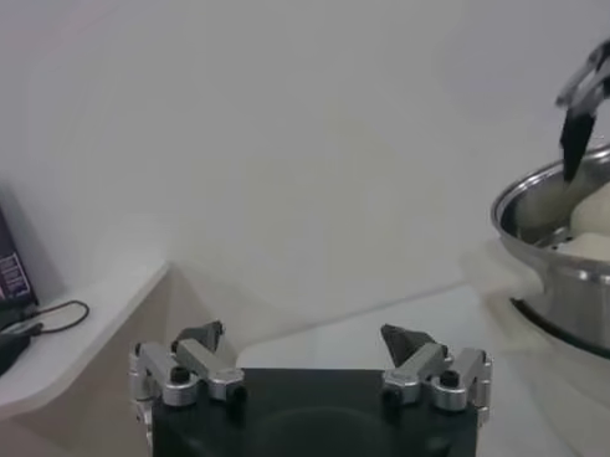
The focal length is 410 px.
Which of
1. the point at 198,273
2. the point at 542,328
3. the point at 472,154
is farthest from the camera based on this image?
the point at 198,273

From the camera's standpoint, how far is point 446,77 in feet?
2.025

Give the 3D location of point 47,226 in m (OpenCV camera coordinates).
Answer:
(-0.464, -0.003, 0.713)

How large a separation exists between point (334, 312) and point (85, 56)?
591mm

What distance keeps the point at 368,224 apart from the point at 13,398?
52.5 centimetres

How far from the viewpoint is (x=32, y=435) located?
0.847m

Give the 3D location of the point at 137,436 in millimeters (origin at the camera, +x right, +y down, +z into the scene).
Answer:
(-354, 437, 837)

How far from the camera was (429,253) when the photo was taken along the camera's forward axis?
0.693m

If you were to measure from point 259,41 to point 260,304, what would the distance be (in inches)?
17.20

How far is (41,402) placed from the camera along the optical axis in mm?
392

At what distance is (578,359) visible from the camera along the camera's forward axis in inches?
12.03

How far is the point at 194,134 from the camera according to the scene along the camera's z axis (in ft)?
2.159

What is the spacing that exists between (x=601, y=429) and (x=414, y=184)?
0.411 meters

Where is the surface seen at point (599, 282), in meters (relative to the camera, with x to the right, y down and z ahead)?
(0.186, 0.034, 0.265)

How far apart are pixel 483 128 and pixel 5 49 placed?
0.768 meters

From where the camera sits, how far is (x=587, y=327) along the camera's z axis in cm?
28.8

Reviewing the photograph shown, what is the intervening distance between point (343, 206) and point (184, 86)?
0.319 metres

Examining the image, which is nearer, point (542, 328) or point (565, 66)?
point (542, 328)

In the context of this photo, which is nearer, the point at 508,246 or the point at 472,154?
the point at 508,246

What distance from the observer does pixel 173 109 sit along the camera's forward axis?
2.129 feet

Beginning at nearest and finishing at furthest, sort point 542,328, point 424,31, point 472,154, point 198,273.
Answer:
point 542,328, point 424,31, point 472,154, point 198,273

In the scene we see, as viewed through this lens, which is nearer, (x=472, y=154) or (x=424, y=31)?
(x=424, y=31)

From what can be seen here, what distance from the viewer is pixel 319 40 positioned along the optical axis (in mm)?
611
